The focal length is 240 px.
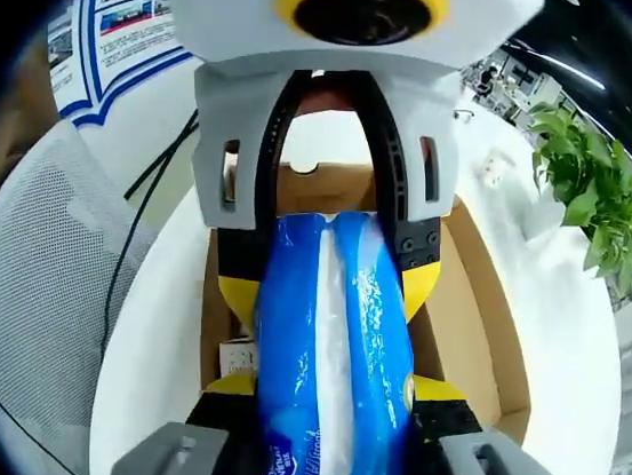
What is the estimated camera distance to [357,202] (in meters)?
0.27

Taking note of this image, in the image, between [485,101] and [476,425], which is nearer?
[476,425]

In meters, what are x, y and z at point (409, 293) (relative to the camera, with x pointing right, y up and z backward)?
(0.043, -0.026, -0.104)

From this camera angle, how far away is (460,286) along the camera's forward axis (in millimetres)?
248

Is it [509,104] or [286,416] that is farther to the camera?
[509,104]

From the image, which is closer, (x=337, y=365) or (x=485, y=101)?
(x=337, y=365)

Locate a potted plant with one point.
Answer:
(597,187)

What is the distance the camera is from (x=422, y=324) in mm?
161

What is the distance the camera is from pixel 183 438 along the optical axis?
0.04 m

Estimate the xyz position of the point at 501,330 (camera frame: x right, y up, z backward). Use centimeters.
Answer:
(21.8, -10.4, -20.7)

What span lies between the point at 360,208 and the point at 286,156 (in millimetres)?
180

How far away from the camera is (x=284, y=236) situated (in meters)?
0.10

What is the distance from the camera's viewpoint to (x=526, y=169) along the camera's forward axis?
1.985ft

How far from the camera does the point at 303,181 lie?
243 mm

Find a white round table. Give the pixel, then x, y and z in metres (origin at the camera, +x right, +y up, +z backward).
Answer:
(162, 335), at (-0.161, -0.095, -0.197)

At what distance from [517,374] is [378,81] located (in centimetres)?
30.9

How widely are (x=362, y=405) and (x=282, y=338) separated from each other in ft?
0.12

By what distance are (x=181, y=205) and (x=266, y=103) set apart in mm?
289

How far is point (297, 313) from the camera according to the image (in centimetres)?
8.0

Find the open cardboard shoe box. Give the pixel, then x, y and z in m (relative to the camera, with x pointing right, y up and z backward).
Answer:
(471,313), at (0.182, -0.085, -0.230)
